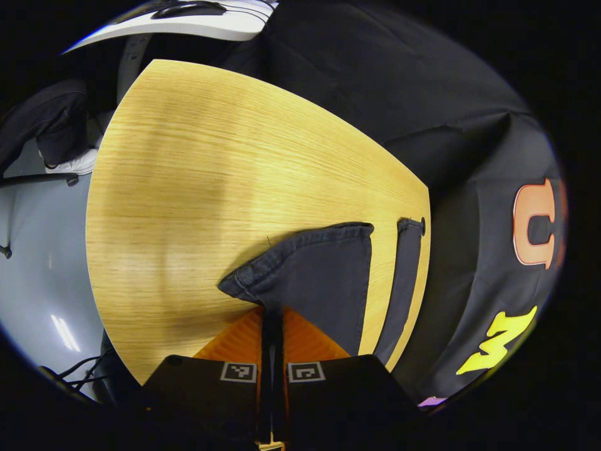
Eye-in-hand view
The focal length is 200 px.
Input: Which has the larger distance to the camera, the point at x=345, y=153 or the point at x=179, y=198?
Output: Looking at the point at x=345, y=153 and the point at x=179, y=198, the one further back is the point at x=345, y=153.
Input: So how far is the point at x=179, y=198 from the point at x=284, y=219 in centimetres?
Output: The straight-line distance between the point at x=179, y=198 and the point at x=284, y=219 is 8.8 centimetres.
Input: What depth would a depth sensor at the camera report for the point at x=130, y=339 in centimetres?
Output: The depth at the point at x=130, y=339 is 7.9 centimetres.
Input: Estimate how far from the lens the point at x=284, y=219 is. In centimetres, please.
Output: The point at x=284, y=219 lies at roughly 17.0 centimetres from the camera.
